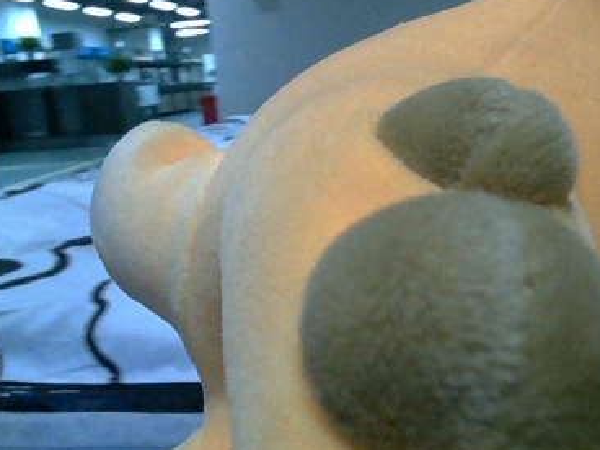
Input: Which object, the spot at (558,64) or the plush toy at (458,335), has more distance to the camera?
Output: The spot at (558,64), it's more distant.
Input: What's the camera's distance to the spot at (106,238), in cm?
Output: That's 15.9 cm.
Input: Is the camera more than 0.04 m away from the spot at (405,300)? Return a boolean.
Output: true
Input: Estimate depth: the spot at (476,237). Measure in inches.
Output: Roughly 2.4 in.
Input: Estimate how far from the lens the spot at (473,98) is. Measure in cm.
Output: Its depth is about 6.9 cm.
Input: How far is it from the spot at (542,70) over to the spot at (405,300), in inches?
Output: Around 3.2 in.
